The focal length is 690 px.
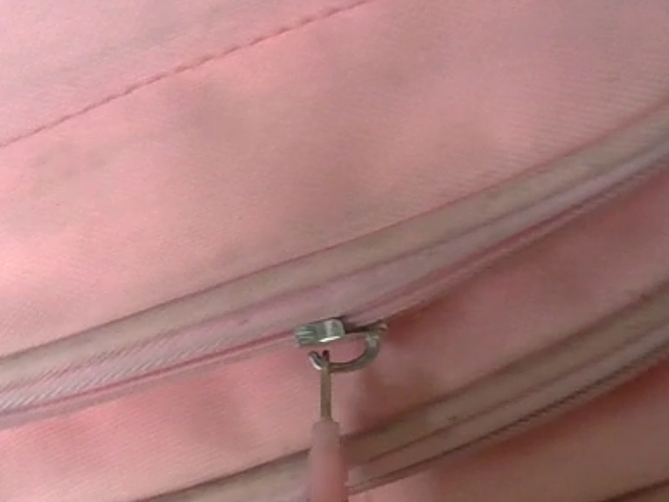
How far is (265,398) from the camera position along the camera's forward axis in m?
0.115

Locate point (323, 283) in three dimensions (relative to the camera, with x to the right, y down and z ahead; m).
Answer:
(-0.002, 0.005, 0.110)

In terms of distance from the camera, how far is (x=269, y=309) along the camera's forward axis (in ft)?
0.363

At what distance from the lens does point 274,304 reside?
0.111 metres

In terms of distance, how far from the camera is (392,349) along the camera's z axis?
11.6 cm

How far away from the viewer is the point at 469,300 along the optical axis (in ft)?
0.377

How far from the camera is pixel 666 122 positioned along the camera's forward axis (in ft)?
0.364

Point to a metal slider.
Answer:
[340, 339]

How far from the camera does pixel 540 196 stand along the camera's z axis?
0.360ft

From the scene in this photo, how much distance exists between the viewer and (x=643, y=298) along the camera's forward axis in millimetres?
116
